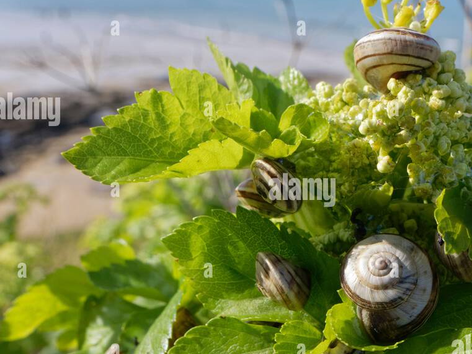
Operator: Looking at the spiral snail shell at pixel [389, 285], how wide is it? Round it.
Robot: approx. 2 centimetres
